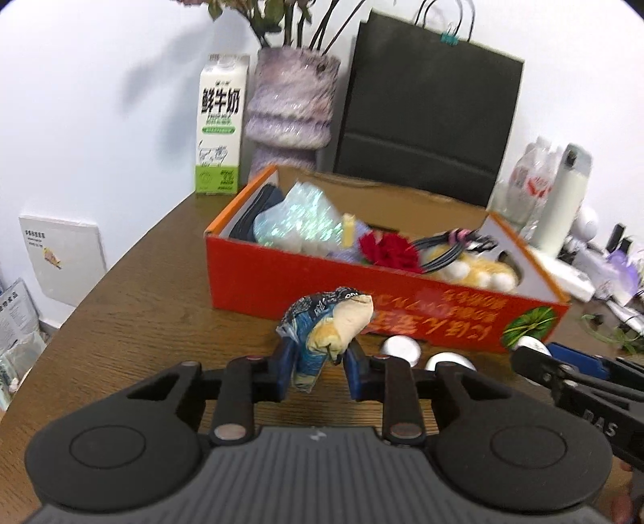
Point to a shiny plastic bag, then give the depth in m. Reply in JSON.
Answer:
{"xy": [298, 222], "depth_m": 0.206}

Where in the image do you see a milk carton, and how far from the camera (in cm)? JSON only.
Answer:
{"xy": [219, 125], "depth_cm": 40.5}

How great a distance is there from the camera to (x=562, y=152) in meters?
0.452

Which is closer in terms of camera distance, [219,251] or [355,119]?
[219,251]

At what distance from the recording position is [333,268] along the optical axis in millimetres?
207

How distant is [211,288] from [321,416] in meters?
0.131

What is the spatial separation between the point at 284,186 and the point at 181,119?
29.2 cm

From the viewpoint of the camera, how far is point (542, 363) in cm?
13.5

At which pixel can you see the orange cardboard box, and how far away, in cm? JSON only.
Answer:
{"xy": [282, 278], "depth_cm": 21.7}

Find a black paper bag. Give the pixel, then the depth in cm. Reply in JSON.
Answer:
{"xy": [427, 125], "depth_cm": 38.5}

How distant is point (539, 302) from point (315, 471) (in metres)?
0.249

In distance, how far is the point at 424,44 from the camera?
32.8 centimetres

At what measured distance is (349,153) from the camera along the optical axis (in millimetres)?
411

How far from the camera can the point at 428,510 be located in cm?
3.6

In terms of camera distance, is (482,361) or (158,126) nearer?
(482,361)

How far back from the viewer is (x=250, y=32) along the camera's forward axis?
40.2cm

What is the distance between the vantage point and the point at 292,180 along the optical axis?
40.5 centimetres

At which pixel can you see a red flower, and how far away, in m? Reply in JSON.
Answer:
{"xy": [387, 250], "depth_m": 0.223}

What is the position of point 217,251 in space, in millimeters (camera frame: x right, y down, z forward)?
(-74, -13, 210)

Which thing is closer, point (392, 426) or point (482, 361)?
point (392, 426)

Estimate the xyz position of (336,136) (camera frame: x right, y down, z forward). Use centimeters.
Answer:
(2.8, -22.3, 47.1)

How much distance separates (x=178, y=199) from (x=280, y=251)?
483 mm
